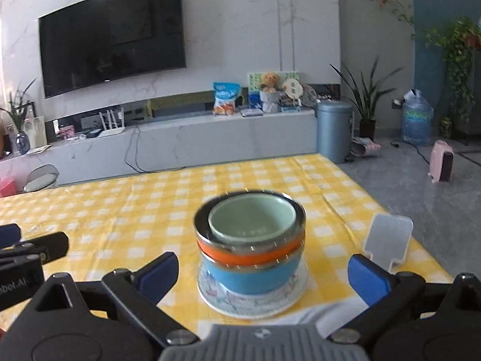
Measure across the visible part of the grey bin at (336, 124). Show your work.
Actual size ≈ 21.8 cm
Edge pixels: (317, 131), (351, 131)
Size in the image = 351 - 317 = 34 px
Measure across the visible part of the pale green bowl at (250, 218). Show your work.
Actual size ≈ 8.9 cm
Edge pixels: (209, 224), (295, 213)
Size in the image = √((295 - 209)² + (224 - 213)²) = 87 px
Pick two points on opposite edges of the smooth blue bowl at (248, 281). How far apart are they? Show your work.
Actual size ≈ 9.1 cm
Edge pixels: (211, 274), (295, 271)
Size in the image = √((295 - 211)² + (274 - 271)²) = 84 px
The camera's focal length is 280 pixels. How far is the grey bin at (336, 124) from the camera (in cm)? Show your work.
Depth = focal length × actual size / size in the image = 280 × 21.8 / 34 = 179.5 cm
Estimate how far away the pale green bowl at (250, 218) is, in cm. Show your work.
Depth = focal length × actual size / size in the image = 280 × 8.9 / 87 = 28.6 cm
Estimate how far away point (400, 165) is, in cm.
166.4
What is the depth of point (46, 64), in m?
1.467
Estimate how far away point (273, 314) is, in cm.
27.6
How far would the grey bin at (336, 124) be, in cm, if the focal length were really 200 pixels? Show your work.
Depth = focal length × actual size / size in the image = 200 × 21.8 / 34 = 128.2 cm
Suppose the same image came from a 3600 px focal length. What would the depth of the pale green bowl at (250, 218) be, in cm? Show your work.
Depth = focal length × actual size / size in the image = 3600 × 8.9 / 87 = 368.3 cm
